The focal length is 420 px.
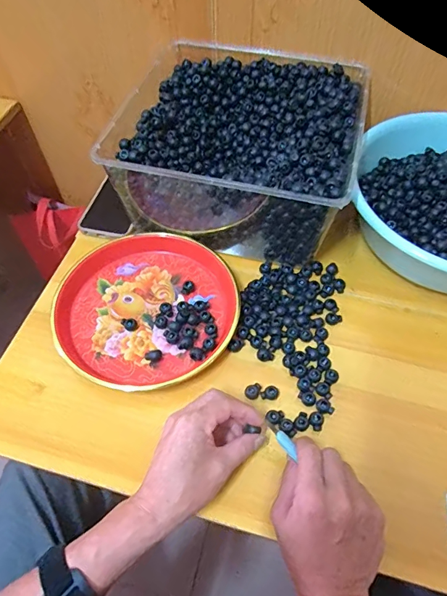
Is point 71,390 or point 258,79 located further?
point 258,79

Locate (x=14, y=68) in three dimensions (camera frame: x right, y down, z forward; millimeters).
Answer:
(-358, -393, 725)

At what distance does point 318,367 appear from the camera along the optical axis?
18.81 inches

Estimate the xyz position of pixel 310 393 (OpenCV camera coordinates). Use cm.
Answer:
(9.5, 10.5, 46.1)

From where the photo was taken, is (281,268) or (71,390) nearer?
(71,390)

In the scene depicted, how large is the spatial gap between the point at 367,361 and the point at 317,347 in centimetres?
5.9

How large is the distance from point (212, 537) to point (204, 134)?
27.91 inches

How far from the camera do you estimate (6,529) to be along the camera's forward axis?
0.514 m

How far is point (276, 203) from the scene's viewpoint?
0.458 meters

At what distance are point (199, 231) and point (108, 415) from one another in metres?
0.248

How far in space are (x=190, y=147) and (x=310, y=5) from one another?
8.80 inches

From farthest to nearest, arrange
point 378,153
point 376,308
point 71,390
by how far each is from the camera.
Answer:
1. point 378,153
2. point 376,308
3. point 71,390

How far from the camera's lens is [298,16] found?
53.0cm

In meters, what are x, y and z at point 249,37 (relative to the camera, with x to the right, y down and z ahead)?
(0.035, -0.347, 0.563)

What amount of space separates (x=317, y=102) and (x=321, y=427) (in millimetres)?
392

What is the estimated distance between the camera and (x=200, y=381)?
18.70 inches

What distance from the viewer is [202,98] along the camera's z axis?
592mm

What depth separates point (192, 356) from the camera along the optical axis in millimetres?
480

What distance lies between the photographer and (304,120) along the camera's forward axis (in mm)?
532

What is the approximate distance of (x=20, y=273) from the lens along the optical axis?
104.5 centimetres

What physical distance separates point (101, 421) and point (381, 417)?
0.299m

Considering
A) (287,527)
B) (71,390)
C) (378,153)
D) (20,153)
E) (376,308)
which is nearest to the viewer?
(287,527)

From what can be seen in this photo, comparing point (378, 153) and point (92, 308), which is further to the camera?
point (378, 153)
